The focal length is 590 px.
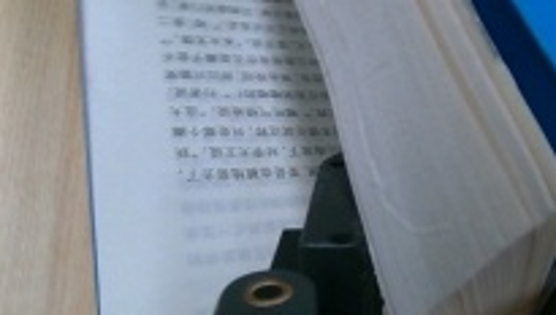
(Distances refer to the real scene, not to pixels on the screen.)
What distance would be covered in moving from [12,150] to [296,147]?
0.073 metres

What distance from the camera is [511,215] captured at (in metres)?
0.069

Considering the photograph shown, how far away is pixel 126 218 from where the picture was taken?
145 mm

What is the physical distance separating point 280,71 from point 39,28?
70 mm

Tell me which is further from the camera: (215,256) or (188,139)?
(188,139)

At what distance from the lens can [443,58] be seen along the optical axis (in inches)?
3.27

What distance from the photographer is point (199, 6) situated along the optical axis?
0.201 meters

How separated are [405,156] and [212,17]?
0.130m

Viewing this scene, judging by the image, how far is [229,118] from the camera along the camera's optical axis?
0.179 m

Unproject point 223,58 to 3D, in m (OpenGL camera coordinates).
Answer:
(-0.016, 0.031, -0.191)

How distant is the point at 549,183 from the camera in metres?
0.067

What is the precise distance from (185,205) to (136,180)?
0.044ft

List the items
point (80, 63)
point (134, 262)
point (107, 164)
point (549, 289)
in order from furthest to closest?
point (80, 63), point (107, 164), point (134, 262), point (549, 289)

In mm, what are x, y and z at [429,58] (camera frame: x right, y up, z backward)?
(23, 15, -85)

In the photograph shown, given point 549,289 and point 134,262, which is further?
point 134,262

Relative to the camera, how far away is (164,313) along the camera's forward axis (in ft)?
0.413

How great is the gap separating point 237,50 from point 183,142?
0.132 ft

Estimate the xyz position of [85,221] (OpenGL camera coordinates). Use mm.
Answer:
(-46, -15, -155)

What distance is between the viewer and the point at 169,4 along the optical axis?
199 millimetres

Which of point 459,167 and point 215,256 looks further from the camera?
point 215,256

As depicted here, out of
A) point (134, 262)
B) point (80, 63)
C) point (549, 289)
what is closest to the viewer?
point (549, 289)

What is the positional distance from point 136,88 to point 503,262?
0.132 meters

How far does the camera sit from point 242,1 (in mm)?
206
